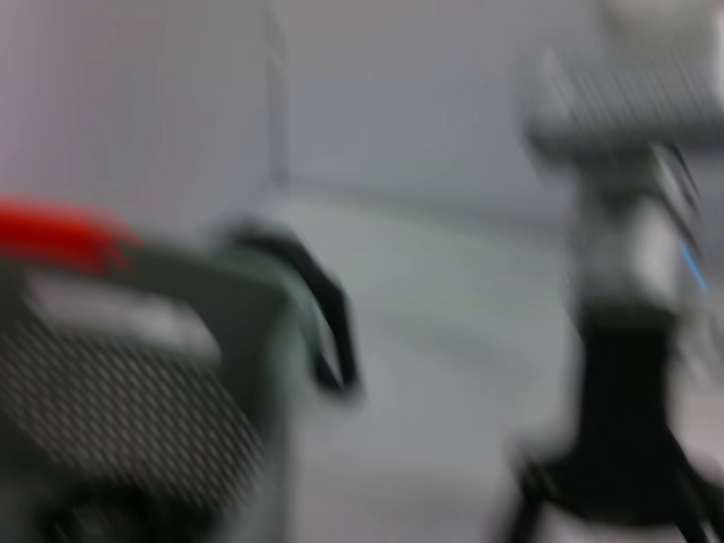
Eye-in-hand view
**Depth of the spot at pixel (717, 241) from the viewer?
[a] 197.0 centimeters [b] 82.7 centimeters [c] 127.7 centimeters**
b

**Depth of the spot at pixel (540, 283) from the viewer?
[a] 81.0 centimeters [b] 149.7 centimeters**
a

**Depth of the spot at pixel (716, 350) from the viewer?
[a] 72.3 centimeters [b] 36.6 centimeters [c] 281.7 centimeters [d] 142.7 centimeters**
a

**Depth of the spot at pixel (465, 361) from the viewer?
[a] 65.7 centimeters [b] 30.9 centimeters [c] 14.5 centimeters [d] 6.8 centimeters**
a

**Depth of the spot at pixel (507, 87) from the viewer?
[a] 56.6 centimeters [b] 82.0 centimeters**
b

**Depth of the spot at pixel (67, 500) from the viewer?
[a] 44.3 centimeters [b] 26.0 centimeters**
a

